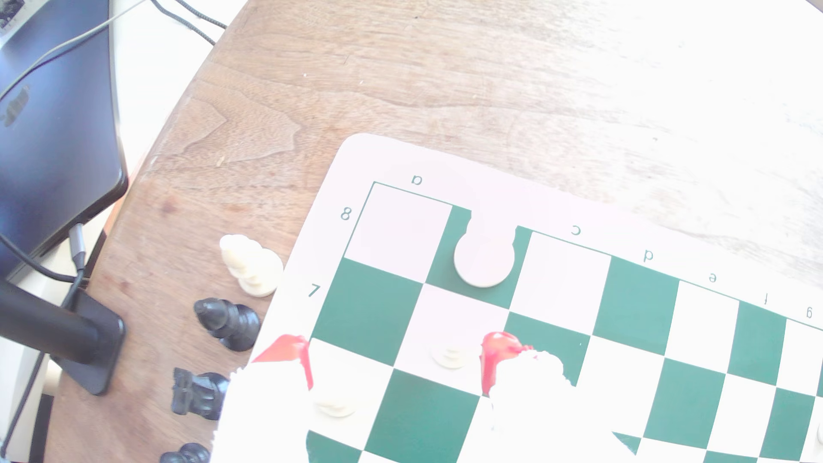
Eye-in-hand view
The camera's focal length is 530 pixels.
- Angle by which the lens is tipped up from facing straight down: 20 deg
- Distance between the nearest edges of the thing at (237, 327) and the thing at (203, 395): 0.5 in
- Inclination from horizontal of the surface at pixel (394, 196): 1 deg
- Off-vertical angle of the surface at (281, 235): 90 deg
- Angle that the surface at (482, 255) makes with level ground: 4 deg
